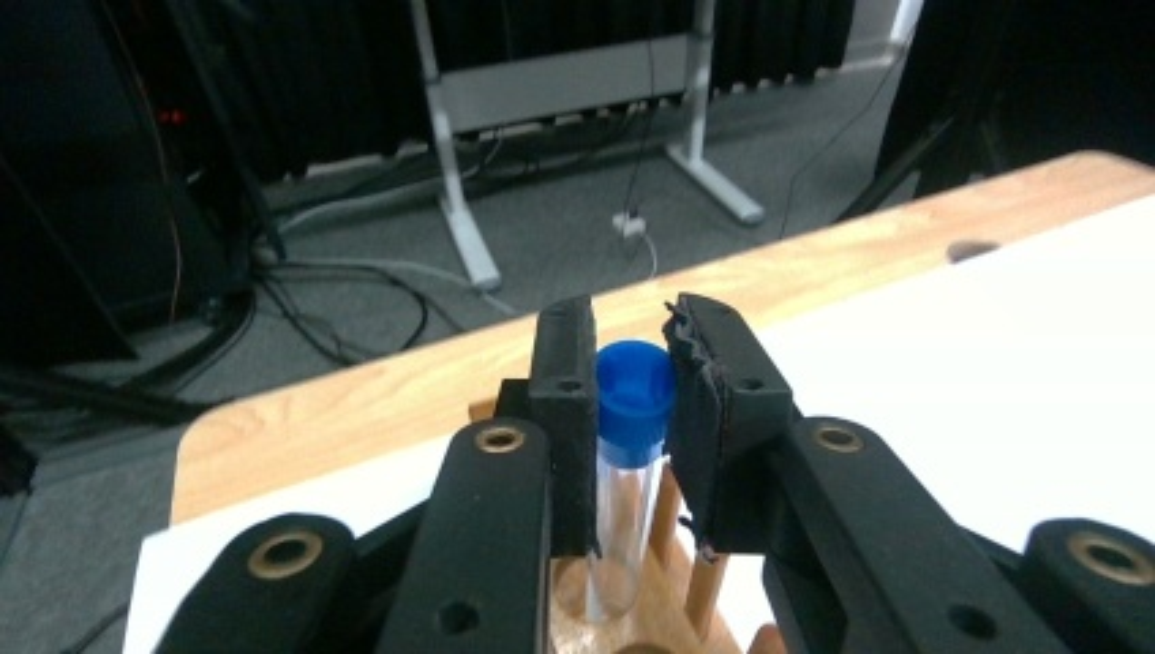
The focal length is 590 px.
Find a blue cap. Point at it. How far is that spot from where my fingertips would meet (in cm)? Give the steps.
Where the fingertips would meet: pixel (627, 367), depth ≈ 11.4 cm
Blue cap: pixel (636, 369), depth ≈ 9.7 cm
Ahead = object depth − fingertip depth = 9.7 − 11.4 = -1.7 cm
Right of the fingertips ≈ 0.0 cm
Down from the fingertips ≈ -0.1 cm
Straight-line distance = √(ahead² + right² + down²) = √((-1.7)² + 0.0² + (-0.1)²) = 1.7 cm
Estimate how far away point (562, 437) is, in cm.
7.8
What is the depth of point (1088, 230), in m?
0.427
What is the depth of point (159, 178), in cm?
109.9
